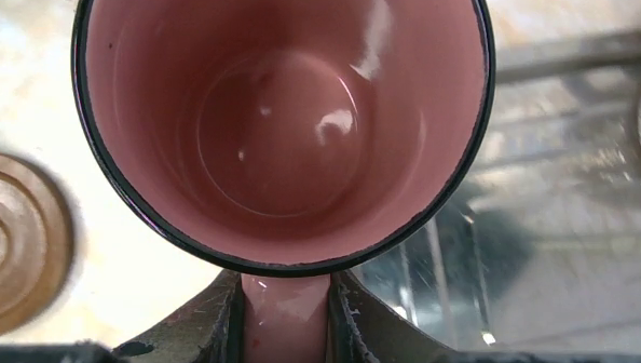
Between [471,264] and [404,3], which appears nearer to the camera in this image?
[404,3]

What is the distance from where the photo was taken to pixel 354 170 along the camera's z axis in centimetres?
14.8

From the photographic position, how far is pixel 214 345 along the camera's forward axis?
7.5cm

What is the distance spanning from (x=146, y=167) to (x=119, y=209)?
0.613ft

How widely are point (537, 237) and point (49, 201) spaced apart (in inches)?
11.31

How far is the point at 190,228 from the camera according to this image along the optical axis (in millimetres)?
97

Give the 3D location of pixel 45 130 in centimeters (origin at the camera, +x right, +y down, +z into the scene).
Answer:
(-16.6, -3.1, 27.4)

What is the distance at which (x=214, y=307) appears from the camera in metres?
0.094

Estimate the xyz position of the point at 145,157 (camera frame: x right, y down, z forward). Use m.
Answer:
(-0.041, -0.006, 0.107)

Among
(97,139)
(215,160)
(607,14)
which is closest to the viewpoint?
(97,139)

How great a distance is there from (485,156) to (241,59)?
0.609ft

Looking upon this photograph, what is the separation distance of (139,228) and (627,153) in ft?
0.973

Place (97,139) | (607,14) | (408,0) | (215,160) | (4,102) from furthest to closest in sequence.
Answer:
(607,14), (4,102), (215,160), (408,0), (97,139)

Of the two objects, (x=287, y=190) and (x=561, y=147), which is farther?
(x=561, y=147)

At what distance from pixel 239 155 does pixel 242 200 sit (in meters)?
0.014

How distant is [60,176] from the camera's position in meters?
0.272

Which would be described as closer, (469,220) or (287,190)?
(287,190)

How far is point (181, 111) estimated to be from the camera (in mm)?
135

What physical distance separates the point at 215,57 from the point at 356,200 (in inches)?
2.36

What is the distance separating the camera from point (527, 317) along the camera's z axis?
0.908ft

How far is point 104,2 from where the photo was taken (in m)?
0.093

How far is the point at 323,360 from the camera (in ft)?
0.356

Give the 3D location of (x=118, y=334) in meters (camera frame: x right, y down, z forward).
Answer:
(-0.119, 0.090, 0.267)
